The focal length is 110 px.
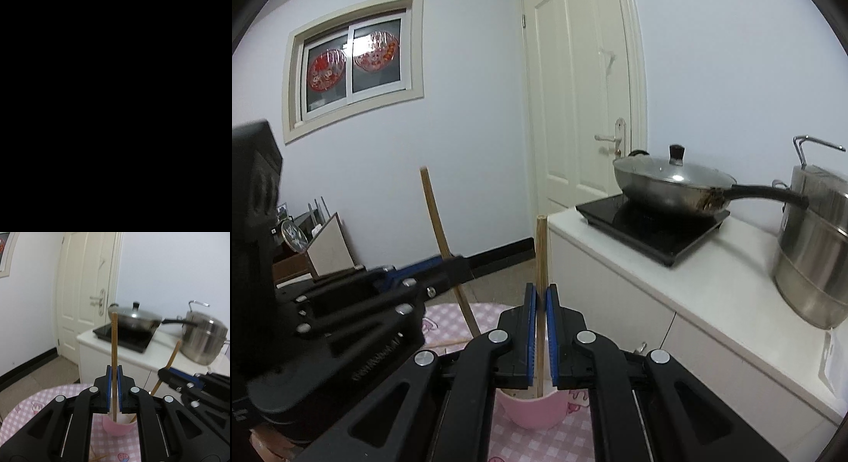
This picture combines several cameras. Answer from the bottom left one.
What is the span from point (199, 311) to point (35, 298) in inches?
68.45

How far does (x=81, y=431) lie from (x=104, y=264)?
107.6 centimetres

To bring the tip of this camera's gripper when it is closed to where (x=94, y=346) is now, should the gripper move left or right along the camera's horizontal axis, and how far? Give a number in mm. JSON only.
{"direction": "left", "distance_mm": 97}

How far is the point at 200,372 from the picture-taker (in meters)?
0.381

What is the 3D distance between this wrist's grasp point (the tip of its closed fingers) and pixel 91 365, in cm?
45.9

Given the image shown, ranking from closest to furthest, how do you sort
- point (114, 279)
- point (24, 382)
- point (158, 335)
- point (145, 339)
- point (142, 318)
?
1. point (142, 318)
2. point (145, 339)
3. point (158, 335)
4. point (114, 279)
5. point (24, 382)

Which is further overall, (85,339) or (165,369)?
(85,339)

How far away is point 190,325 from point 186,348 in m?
0.159

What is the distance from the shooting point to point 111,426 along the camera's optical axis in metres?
0.184

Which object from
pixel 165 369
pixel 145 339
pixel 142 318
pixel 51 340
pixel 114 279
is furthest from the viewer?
pixel 51 340

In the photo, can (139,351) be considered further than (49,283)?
No

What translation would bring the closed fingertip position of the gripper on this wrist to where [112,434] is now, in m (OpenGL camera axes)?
(-0.004, -0.191, -0.077)

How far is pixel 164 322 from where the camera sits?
46.3cm

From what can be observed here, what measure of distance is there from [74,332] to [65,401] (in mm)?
1318

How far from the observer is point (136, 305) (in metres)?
0.581

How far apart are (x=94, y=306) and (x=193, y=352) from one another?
92.7 centimetres

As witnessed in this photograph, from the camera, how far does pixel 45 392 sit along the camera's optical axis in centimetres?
30.1

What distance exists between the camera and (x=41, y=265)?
0.846m

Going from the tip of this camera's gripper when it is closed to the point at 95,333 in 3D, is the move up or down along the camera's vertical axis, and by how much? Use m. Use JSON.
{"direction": "up", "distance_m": 0.096}

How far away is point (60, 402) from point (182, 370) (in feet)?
1.525

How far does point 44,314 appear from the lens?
124.5 cm

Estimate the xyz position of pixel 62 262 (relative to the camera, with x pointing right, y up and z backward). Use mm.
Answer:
(-661, 1052, -958)

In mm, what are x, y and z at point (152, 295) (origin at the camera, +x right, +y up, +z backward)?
(284, 383, -731)

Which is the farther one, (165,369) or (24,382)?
(24,382)

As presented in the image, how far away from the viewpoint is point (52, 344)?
5.098 feet

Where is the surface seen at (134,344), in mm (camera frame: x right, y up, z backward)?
(83, 13, -474)

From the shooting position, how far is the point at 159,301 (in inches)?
28.43
